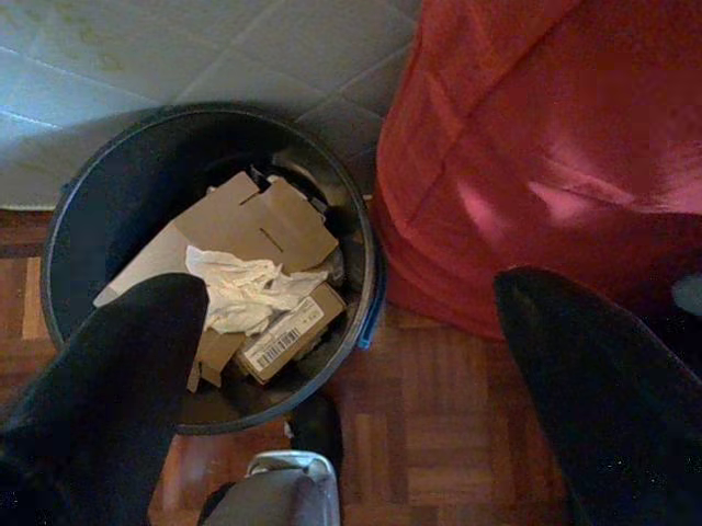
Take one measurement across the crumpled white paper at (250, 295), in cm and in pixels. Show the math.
Actual span ≈ 8.0 cm
Opposite edges: (244, 332), (257, 259)
Apparent span = √((257 - 244)² + (332 - 259)²) = 74 px
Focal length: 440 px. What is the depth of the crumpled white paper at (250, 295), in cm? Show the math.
Depth = focal length · actual span / apparent span = 440 · 8.0 / 74 = 47.6 cm
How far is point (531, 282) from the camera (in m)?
0.088
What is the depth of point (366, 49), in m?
0.333
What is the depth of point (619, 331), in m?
0.069
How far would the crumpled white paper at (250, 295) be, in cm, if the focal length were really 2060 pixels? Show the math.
Depth = focal length · actual span / apparent span = 2060 · 8.0 / 74 = 222.7 cm
